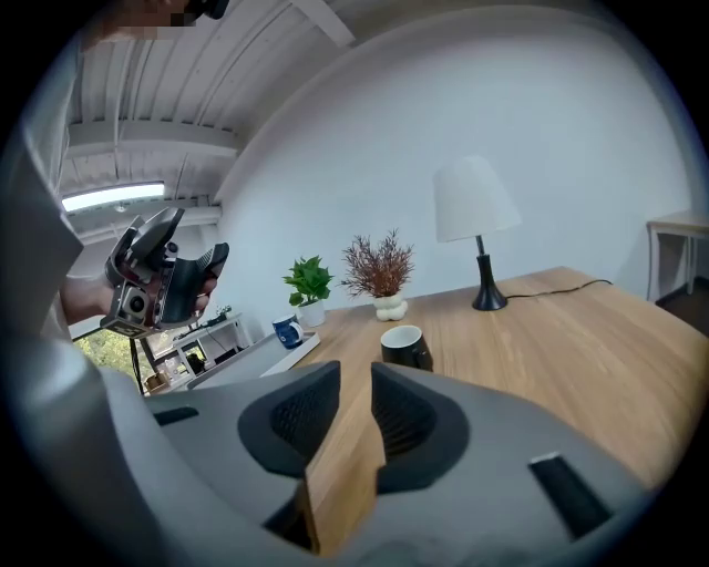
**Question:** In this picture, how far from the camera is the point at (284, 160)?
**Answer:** about 4 ft

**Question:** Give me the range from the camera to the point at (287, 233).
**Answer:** about 5 ft

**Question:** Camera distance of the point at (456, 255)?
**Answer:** about 3 ft

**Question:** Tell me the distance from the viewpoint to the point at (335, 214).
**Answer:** about 4 ft

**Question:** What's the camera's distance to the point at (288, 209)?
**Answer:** about 5 ft

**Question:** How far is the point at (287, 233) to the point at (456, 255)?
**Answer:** about 5 ft

